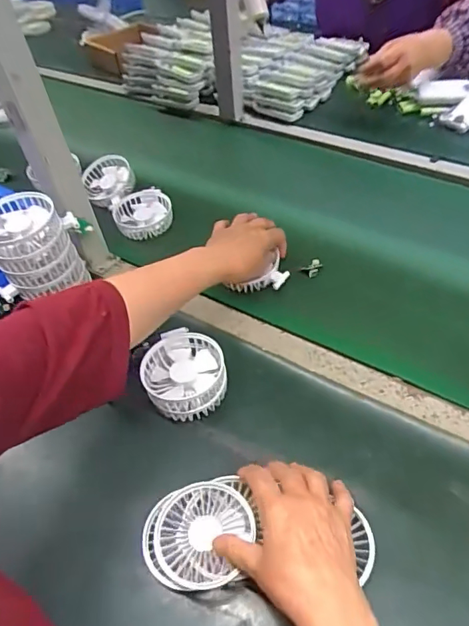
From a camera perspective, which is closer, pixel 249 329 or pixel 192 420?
pixel 192 420

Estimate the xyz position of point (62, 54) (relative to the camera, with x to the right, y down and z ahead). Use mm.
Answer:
(-423, -633, 1199)

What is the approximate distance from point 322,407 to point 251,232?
23.0cm

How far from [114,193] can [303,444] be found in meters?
0.50

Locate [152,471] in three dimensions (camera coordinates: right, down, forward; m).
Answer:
(-0.087, 0.168, 0.517)

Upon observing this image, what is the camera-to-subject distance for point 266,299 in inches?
25.47

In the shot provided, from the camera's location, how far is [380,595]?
16.50 inches

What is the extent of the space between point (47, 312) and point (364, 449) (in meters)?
0.33

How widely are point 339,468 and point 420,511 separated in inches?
3.24

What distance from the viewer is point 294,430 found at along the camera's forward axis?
0.53 m

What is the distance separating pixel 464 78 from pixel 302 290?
1.858ft

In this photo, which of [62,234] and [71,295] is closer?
[71,295]

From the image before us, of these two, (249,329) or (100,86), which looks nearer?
(249,329)

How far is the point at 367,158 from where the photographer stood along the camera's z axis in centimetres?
81.4

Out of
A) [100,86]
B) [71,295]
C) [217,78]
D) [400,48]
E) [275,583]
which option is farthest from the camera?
[100,86]

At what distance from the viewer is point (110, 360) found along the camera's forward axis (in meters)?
0.43

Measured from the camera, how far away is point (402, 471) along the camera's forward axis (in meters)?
0.48

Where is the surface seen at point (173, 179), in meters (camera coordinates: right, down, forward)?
(-0.107, -0.234, 0.854)

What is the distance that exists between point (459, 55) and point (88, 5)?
866 mm

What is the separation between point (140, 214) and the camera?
0.75 m

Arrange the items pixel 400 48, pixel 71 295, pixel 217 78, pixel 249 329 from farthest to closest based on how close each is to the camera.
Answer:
pixel 217 78
pixel 400 48
pixel 249 329
pixel 71 295

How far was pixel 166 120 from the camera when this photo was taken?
99.0 centimetres

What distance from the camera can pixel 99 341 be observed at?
1.401 feet
